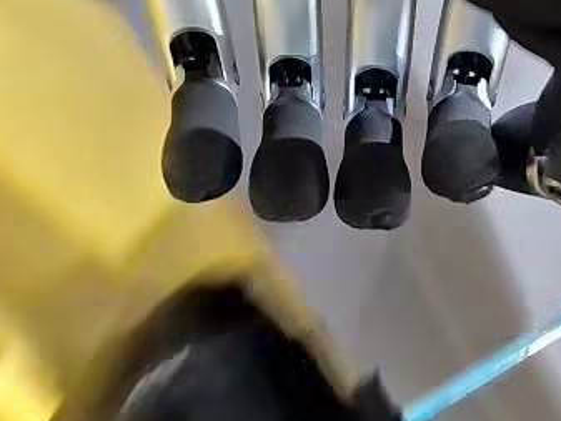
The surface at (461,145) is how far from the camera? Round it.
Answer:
Around 0.13 metres.
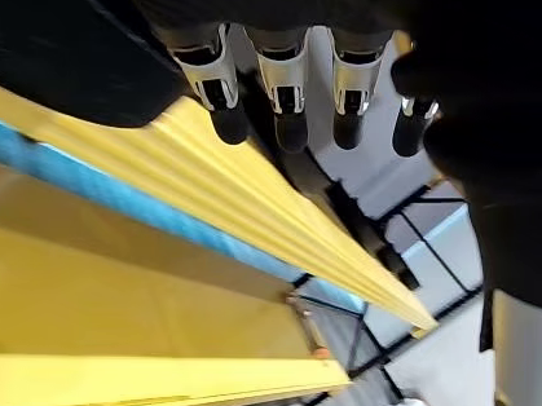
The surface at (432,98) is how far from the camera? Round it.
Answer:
Around 0.07 metres.
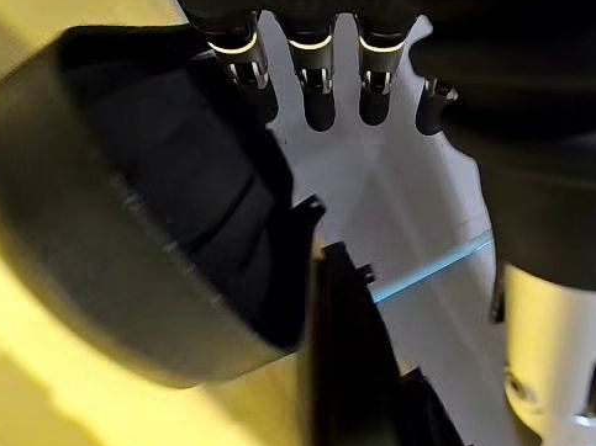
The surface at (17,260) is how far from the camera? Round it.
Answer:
Around 0.12 metres.
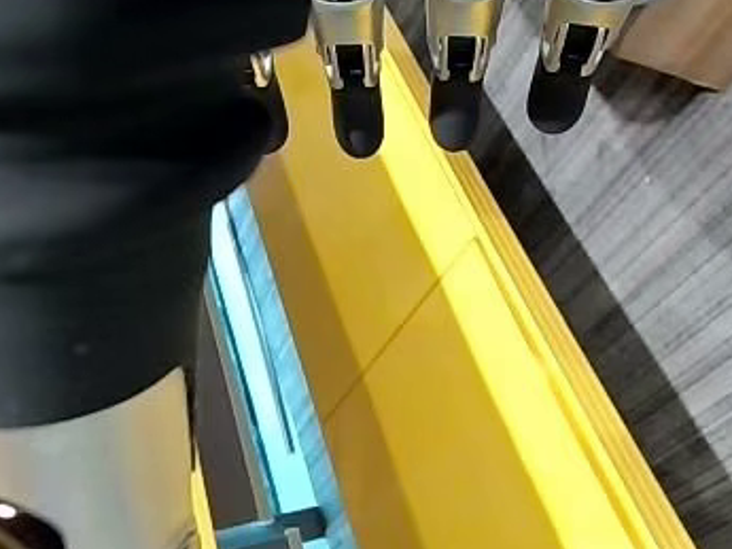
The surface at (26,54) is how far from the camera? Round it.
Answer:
Around 0.05 metres.
